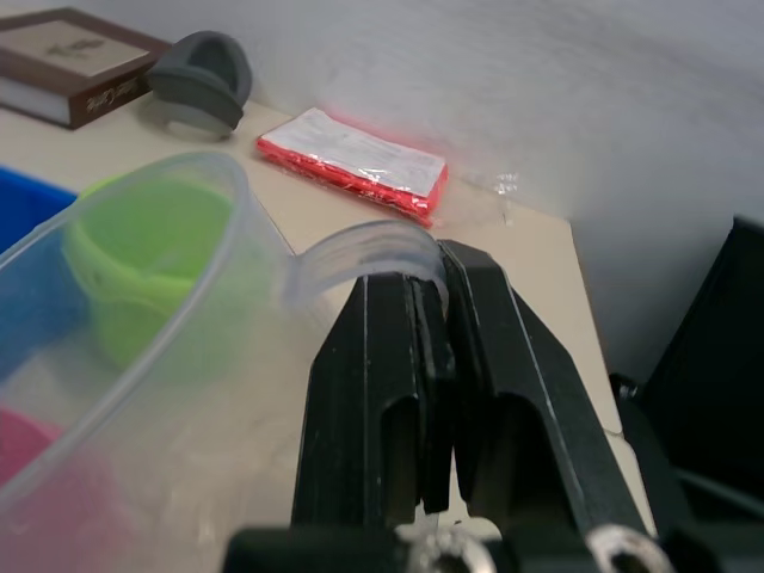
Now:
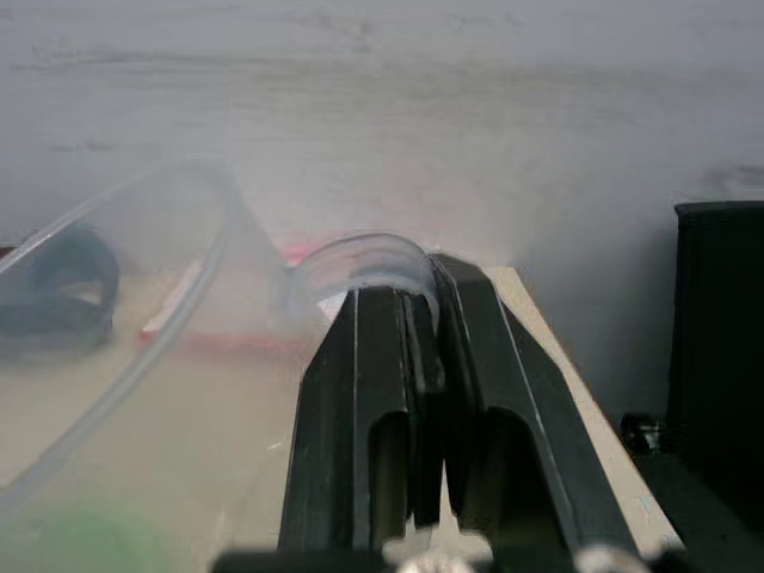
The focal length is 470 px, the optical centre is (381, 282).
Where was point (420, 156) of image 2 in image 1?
[534, 92]
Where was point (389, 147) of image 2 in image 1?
[512, 73]
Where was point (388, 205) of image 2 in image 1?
[488, 125]
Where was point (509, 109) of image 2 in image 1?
[629, 79]
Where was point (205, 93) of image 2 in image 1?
out of view
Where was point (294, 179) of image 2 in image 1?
[420, 70]
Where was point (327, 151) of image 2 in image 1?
[458, 55]
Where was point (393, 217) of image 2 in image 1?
[488, 137]
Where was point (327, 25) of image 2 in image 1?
out of view
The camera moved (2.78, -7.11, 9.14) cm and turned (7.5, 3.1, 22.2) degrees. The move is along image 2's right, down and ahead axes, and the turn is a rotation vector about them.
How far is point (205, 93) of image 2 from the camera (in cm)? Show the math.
Match in image 1: out of view, so can't triangulate
Depth by eye ≈ 53.6 cm
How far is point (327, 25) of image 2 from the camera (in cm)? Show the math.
Match in image 1: out of view, so can't triangulate
Depth by eye ≈ 51.2 cm
